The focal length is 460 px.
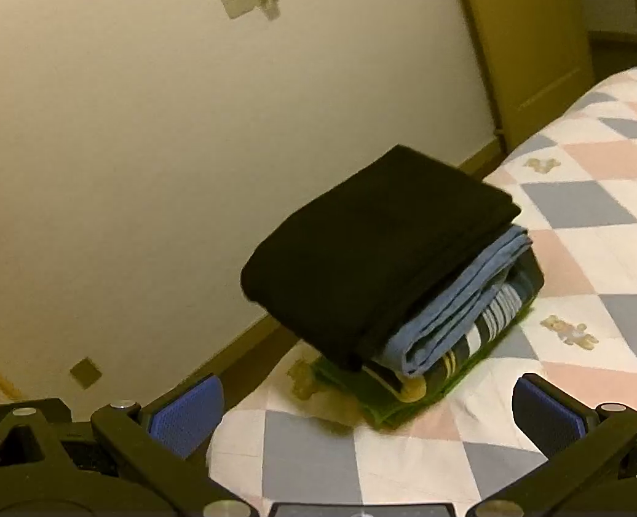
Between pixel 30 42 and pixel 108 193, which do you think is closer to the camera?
pixel 30 42

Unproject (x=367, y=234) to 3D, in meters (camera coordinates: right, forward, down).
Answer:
(0.054, 0.503, -0.026)

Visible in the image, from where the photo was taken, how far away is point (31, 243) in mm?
1143

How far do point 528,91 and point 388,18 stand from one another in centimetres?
85.5

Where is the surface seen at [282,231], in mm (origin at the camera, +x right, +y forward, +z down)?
(-45, 571, -34)

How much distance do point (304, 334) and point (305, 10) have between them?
4.144 ft

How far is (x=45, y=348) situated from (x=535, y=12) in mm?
2406

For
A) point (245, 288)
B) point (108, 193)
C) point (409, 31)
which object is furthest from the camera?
point (409, 31)

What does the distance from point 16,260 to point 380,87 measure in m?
1.37

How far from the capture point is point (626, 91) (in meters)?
0.84

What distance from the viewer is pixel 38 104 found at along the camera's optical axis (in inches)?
41.11

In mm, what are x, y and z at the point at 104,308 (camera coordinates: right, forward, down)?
(-674, 1331, 148)

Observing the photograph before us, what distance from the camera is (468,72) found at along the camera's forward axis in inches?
72.14

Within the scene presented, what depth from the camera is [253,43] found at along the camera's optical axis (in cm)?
131.9

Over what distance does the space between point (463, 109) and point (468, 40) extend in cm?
31.8

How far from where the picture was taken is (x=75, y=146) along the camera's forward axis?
3.743ft

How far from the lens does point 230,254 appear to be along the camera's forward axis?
1530 millimetres

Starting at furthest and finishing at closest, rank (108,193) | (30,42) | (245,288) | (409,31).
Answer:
(409,31)
(108,193)
(30,42)
(245,288)

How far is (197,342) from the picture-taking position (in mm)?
1560

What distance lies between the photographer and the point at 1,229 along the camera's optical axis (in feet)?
3.54

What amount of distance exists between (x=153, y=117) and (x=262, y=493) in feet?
3.61
